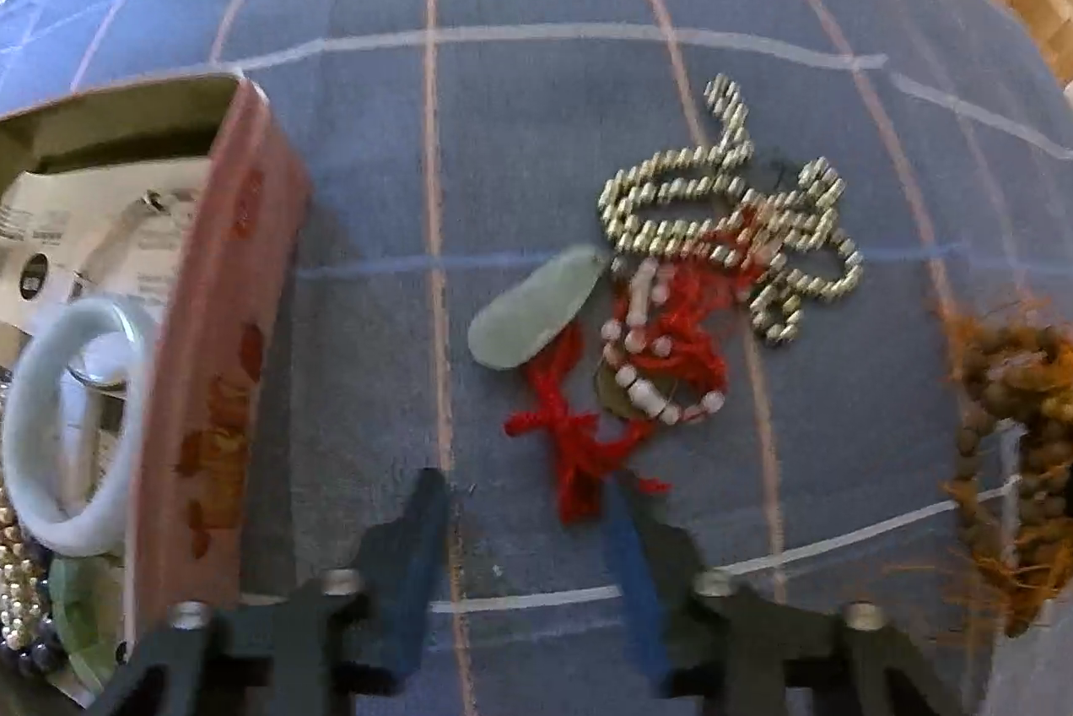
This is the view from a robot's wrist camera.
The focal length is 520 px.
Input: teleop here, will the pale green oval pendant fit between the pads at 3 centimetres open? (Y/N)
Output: Y
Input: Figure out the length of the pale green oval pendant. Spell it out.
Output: five centimetres
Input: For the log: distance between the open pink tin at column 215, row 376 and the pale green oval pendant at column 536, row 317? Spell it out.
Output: eight centimetres
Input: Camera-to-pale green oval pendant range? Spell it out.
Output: thirteen centimetres
